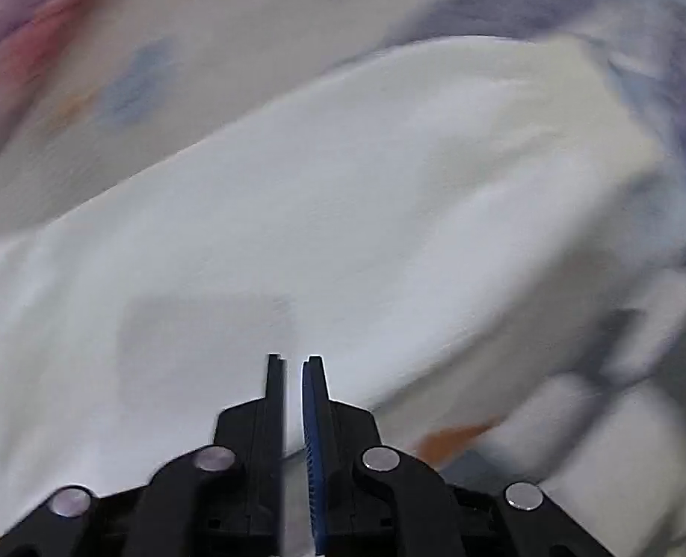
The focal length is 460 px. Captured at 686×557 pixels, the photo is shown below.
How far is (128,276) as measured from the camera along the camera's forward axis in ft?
1.040

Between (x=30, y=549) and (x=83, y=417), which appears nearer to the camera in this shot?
(x=30, y=549)

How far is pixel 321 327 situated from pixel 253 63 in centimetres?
21.1

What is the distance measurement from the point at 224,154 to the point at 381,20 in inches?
6.16

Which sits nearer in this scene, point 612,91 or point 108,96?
point 612,91

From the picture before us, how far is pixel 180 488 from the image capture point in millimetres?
66

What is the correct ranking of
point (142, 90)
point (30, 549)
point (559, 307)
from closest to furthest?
point (30, 549) < point (559, 307) < point (142, 90)

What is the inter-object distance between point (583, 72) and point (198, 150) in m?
0.289

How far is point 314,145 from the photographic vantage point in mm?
295

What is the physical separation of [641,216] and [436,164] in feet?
0.463

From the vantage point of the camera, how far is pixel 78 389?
0.313 m

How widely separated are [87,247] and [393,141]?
255 mm

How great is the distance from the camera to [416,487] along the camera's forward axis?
0.233 feet

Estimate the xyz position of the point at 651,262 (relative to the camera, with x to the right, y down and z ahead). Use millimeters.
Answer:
(196, -7, 241)

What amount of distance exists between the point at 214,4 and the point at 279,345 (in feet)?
1.000

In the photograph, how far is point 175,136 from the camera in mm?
331

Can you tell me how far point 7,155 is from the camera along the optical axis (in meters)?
0.389

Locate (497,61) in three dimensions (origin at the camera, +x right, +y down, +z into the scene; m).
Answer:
(0.110, -0.146, 0.278)

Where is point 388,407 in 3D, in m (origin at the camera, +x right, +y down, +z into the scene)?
(0.028, 0.076, 0.264)

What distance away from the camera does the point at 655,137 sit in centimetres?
25.5

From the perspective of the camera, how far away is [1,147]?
1.284 ft

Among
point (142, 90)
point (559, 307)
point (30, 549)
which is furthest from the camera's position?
point (142, 90)
